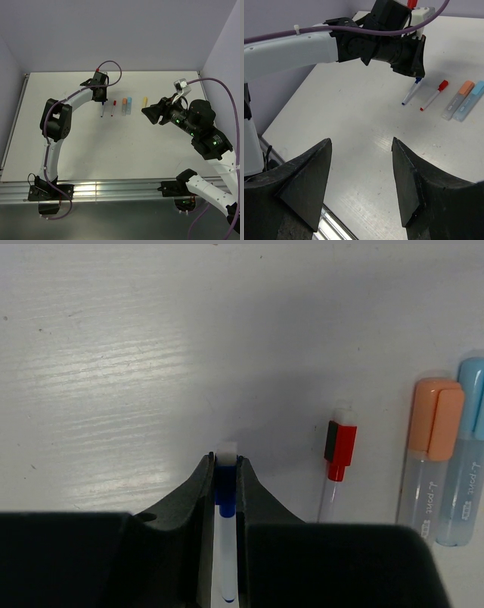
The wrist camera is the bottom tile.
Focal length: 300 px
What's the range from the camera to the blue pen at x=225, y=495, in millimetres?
141 mm

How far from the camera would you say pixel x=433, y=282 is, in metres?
0.159 m

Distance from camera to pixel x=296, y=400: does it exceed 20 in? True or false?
False

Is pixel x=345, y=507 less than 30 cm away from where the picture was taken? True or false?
True

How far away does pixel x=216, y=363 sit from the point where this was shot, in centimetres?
15.7 cm

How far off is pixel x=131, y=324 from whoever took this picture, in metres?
0.148 m

